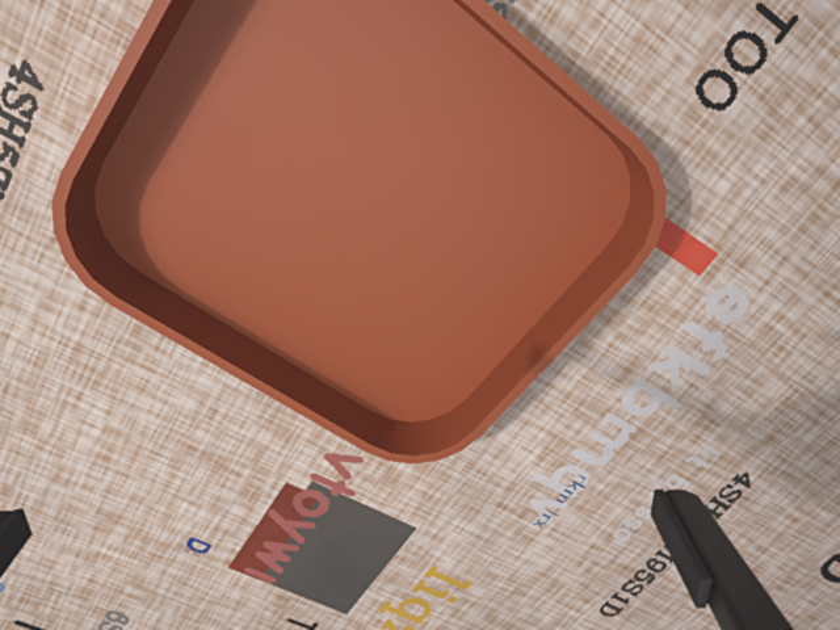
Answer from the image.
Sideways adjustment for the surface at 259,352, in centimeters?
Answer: 5.5 cm left.
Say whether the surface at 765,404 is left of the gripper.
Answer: No.
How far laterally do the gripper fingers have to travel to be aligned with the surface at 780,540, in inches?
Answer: 8.7 in right.
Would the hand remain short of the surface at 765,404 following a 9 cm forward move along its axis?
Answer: Yes.
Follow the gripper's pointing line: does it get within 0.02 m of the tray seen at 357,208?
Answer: Yes.
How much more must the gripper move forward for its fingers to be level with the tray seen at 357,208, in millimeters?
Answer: 177 mm.
